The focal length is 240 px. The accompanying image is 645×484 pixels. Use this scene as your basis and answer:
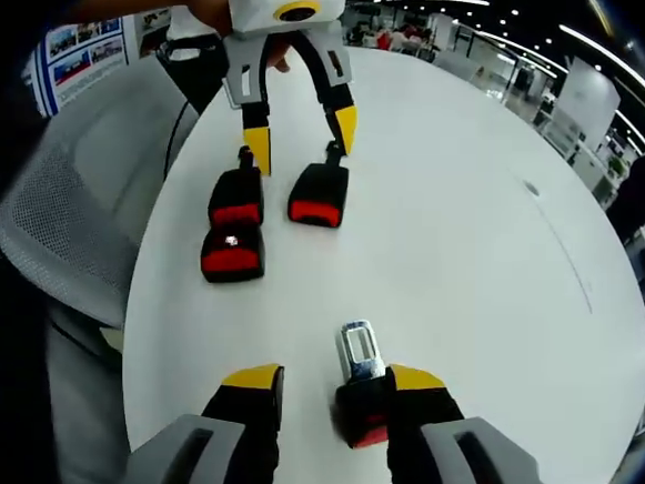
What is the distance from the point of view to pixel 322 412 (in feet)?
0.43

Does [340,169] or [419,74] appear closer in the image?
[340,169]

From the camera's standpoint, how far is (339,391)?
13.1cm

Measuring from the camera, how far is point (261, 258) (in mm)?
181

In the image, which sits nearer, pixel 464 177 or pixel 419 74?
pixel 464 177

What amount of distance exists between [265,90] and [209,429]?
222mm

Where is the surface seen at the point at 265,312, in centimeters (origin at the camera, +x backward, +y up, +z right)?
(-17.5, -5.5, -4.5)

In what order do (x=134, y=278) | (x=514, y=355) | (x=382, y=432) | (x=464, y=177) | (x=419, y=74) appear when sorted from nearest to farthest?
(x=382, y=432), (x=514, y=355), (x=134, y=278), (x=464, y=177), (x=419, y=74)

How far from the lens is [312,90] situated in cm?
47.7

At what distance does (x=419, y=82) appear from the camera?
2.085 feet

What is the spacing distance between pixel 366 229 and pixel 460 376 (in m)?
0.16

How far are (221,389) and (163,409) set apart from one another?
11.9cm

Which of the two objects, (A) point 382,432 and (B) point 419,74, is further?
(B) point 419,74

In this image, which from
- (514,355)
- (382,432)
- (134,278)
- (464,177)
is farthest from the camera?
(464,177)

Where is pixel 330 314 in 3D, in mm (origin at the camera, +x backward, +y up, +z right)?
(-177, -56, 6)

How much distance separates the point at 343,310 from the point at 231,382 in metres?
0.11

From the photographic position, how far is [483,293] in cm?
18.9

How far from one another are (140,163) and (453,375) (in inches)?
18.91

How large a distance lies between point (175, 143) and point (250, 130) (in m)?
0.29

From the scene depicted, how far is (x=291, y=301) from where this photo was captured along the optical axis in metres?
0.18

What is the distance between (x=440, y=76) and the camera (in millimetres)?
830

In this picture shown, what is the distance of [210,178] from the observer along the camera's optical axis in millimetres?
270

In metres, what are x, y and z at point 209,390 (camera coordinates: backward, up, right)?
(-0.135, -0.109, -0.085)
